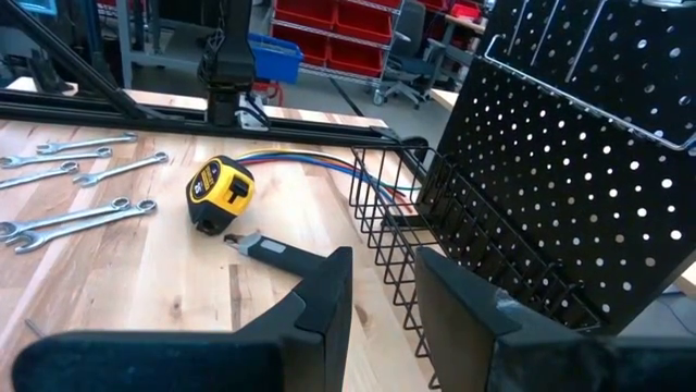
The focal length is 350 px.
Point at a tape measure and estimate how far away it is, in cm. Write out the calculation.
Position in the image: (221, 186)
Edges: (191, 220), (244, 168)
Apparent span = sqrt((244 - 191)**2 + (220 - 168)**2) = 74 px
True span ~ 8.6 cm
Distance = focal length * true span / apparent span = 350 * 8.6 / 74 = 40.7 cm
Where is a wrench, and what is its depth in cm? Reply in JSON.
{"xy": [33, 239], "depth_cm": 36.5}
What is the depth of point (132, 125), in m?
0.590
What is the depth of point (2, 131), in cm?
50.4
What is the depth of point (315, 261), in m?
0.409
